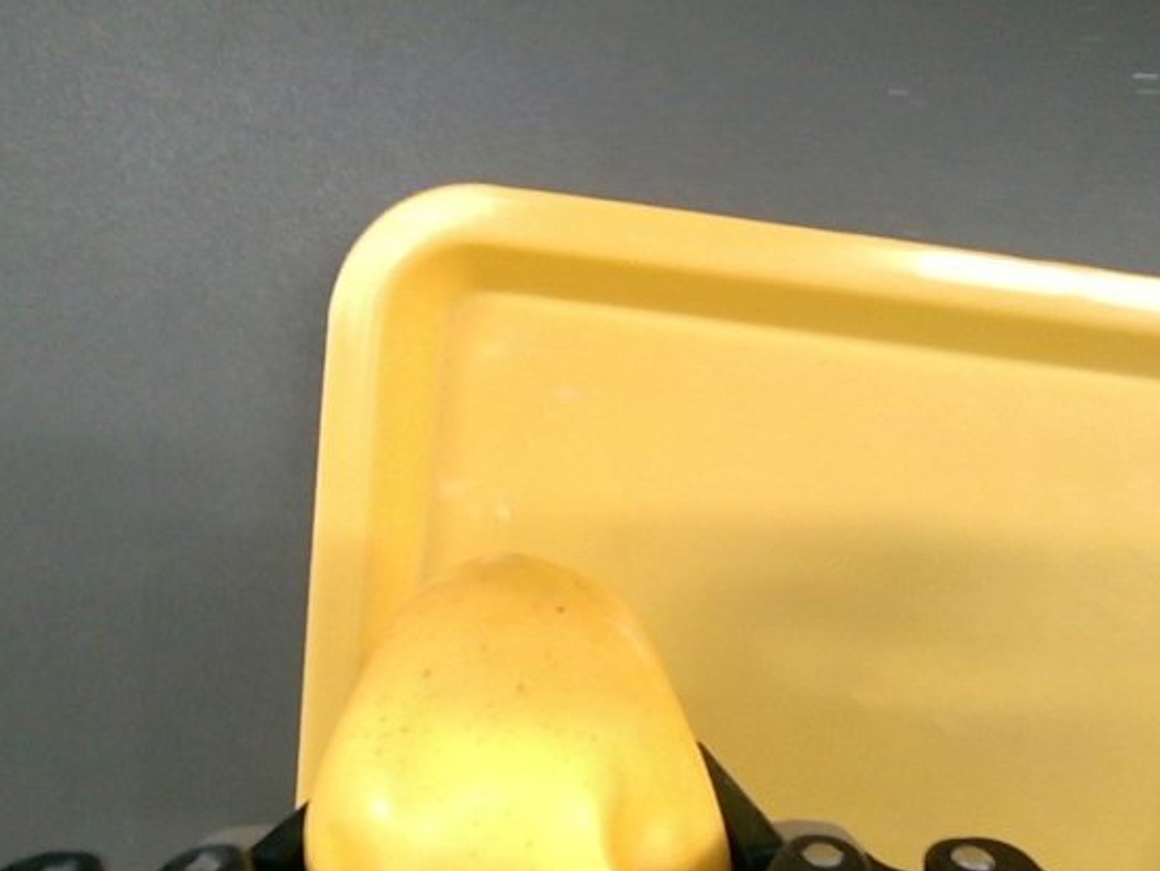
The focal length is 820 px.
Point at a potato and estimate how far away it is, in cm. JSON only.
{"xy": [512, 795], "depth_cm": 10.6}
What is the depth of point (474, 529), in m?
0.248
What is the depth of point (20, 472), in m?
0.244
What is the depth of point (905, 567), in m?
0.254
